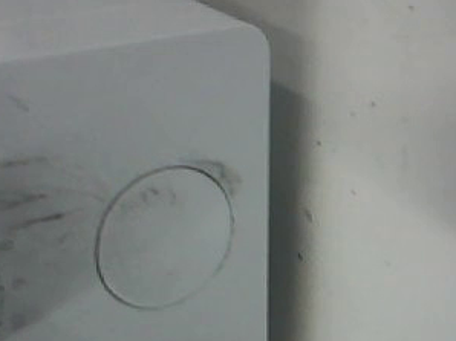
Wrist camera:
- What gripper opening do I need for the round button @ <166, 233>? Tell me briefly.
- Something like 34 mm.
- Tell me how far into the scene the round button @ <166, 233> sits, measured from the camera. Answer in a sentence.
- Its depth is about 175 mm.
